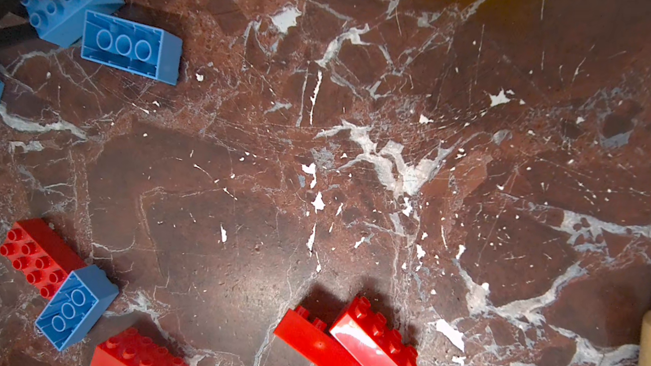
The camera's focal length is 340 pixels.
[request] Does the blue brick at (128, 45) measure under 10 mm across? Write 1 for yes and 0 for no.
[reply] 0
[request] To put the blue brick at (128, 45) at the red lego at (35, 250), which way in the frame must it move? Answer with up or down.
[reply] Down
